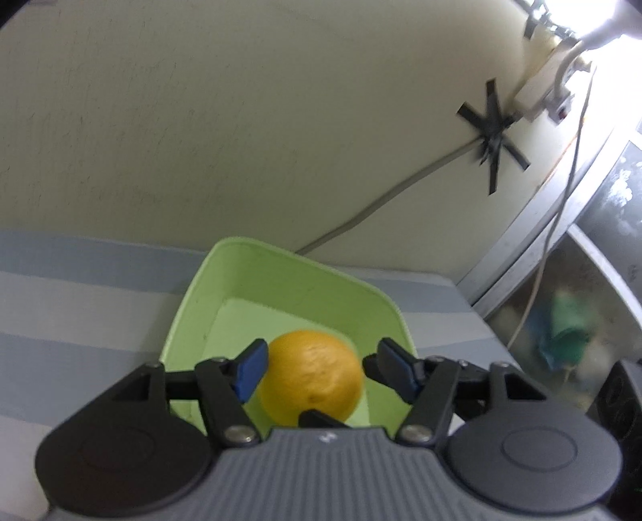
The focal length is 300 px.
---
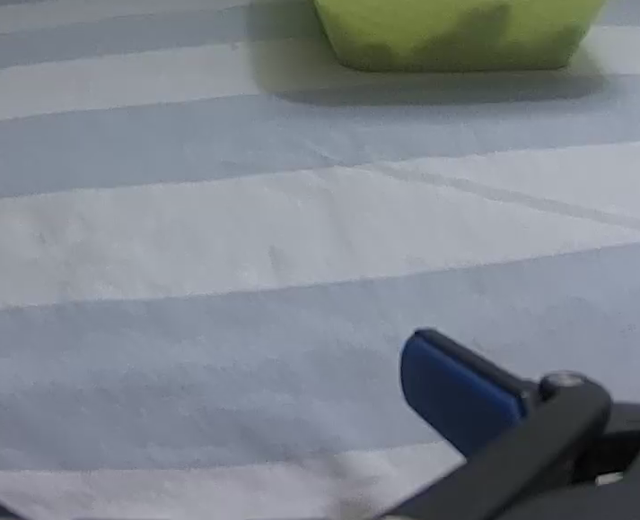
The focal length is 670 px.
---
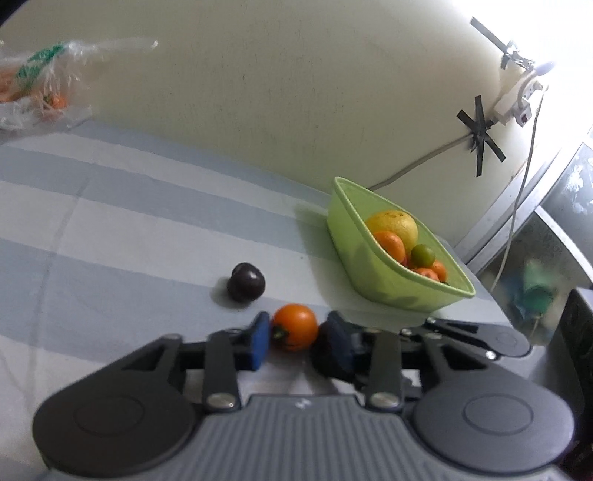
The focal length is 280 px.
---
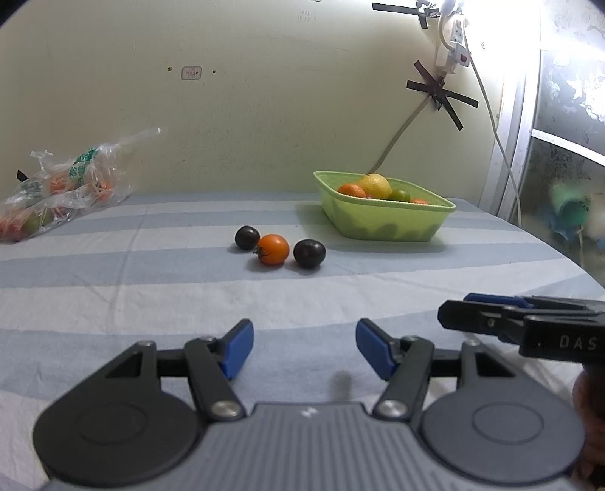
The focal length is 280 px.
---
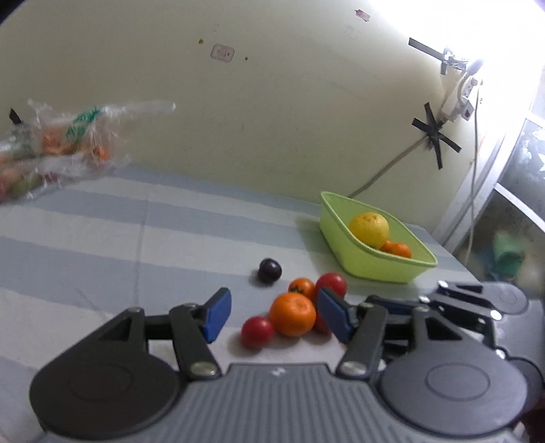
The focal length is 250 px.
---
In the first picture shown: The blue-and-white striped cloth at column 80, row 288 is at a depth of 6 inches.
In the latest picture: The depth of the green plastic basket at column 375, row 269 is 12 inches.
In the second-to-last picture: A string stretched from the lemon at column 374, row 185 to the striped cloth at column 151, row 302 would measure 12 inches.
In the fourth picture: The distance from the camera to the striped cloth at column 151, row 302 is 8 inches.
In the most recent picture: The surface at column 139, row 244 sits 9 inches from the camera.
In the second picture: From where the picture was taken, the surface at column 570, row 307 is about 8 inches away.
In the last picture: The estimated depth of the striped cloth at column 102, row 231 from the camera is 9 inches.
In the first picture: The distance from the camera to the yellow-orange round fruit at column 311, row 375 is 5 inches.
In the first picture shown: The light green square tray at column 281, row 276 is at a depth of 9 inches.
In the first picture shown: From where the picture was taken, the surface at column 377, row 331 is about 11 inches away.
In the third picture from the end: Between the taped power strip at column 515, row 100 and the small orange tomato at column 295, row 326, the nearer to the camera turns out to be the small orange tomato.
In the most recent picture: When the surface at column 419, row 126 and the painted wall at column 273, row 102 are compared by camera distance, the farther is the surface at column 419, row 126.
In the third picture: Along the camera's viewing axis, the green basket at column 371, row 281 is 9 inches out.
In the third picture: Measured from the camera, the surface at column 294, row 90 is 12 inches away.
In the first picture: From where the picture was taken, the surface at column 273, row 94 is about 8 inches away.
